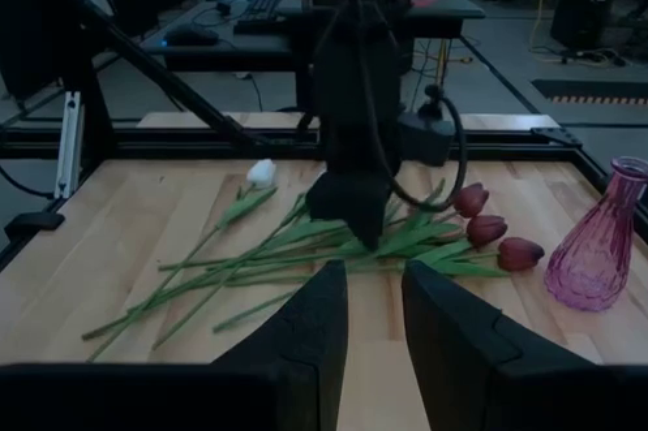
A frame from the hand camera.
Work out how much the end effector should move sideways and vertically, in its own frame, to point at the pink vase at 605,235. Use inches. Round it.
Right 9 inches; down 4 inches.

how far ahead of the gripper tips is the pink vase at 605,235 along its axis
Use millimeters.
251 millimeters.

